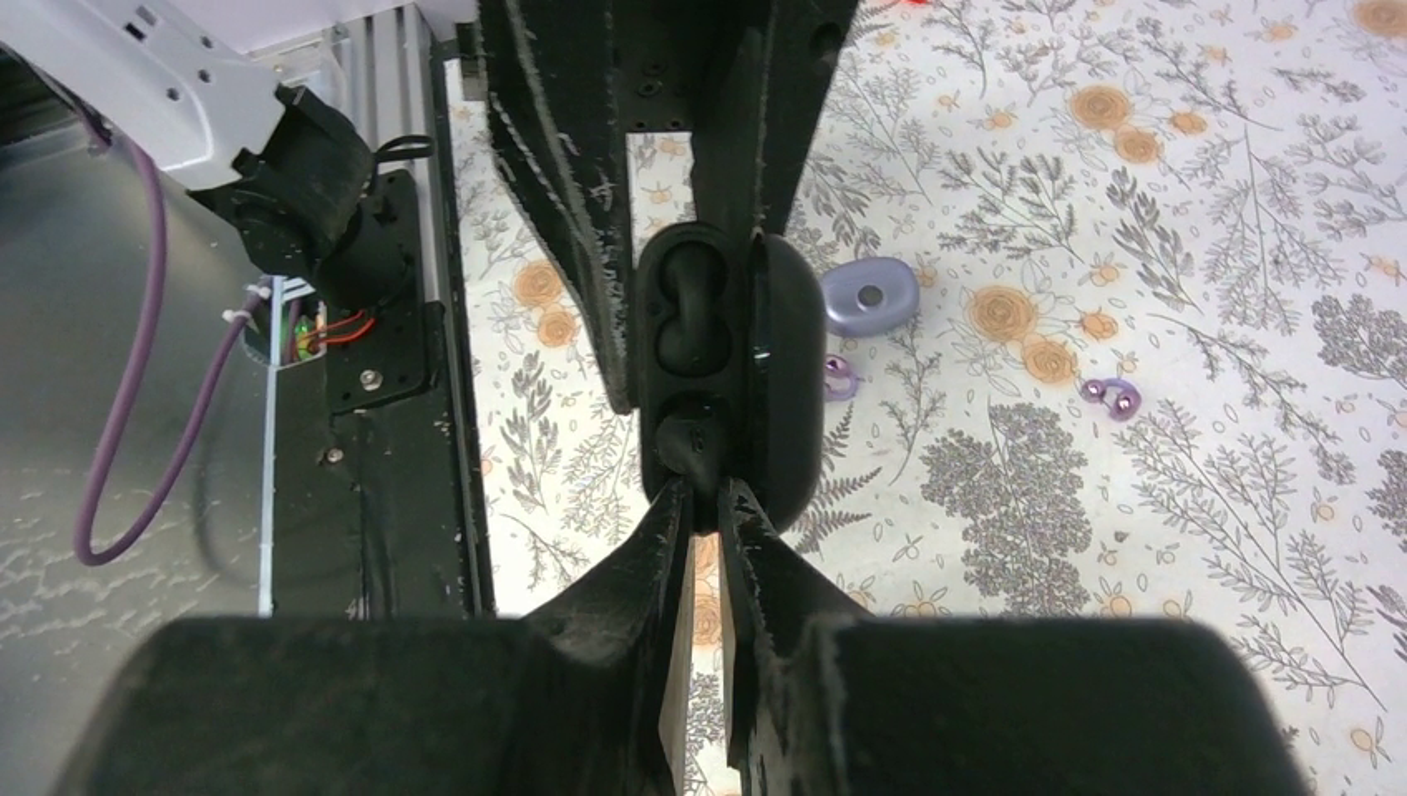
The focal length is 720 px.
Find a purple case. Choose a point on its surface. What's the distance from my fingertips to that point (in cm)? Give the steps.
Where the fingertips would meet: at (706, 494), depth ≈ 14.9 cm
Purple case: at (866, 286), depth ≈ 42.7 cm
Forward = object depth − fingertip depth = 42.7 − 14.9 = 27.8 cm
Right of the fingertips ≈ 9.4 cm
Down from the fingertips ≈ -9.0 cm
Distance = √(forward² + right² + down²) = √(27.8² + 9.4² + (-9.0)²) = 30.7 cm
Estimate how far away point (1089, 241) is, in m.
0.45
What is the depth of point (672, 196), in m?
0.51
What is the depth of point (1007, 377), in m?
0.42
